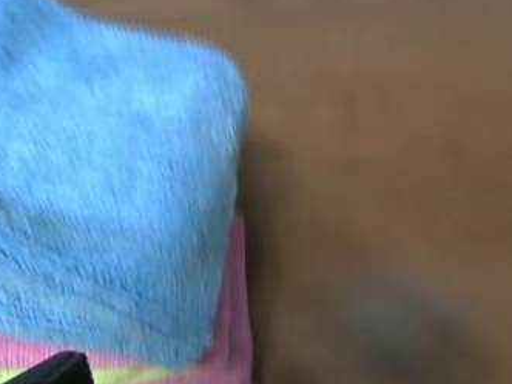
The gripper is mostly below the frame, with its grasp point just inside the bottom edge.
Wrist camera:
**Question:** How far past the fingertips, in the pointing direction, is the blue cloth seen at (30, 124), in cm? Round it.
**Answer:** 12 cm

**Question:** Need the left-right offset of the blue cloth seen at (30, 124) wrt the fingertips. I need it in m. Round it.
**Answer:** left 0.11 m

